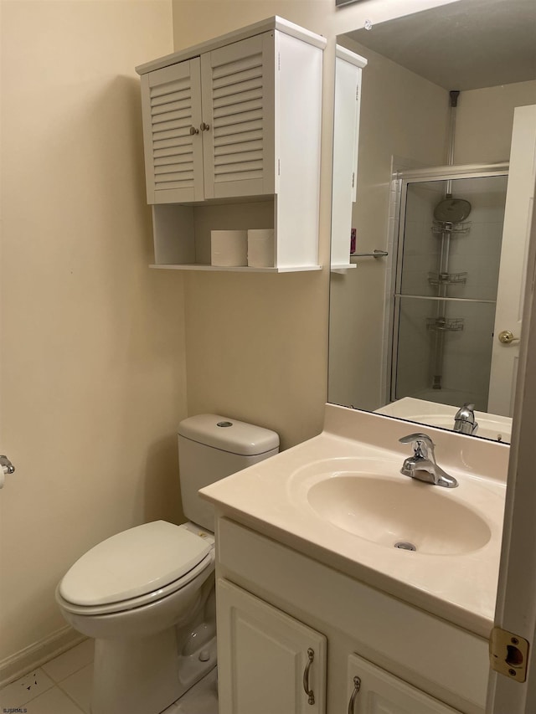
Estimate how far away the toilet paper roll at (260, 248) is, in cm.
151.9
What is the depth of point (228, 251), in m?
1.615
